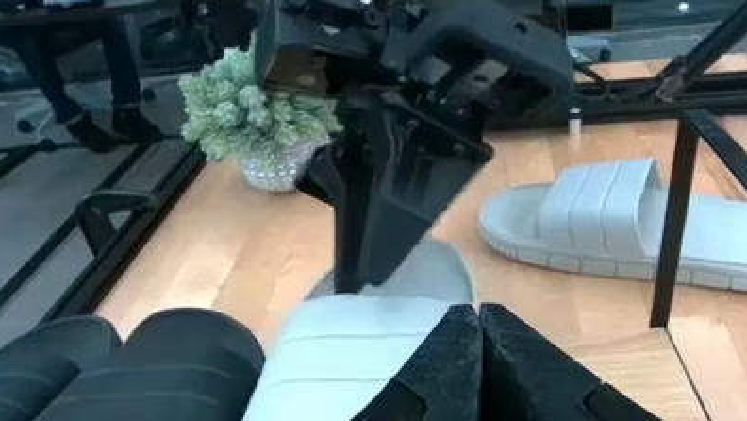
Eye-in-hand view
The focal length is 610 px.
Suppose a fan blew on the black slide from the side that faces away from the centre of the picture. Which way would it get pushed, right or left? Answer in JSON.

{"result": "right"}

Which way should the black slide slide to get closer to the centre of the photo, left or right? Answer in JSON.

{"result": "right"}

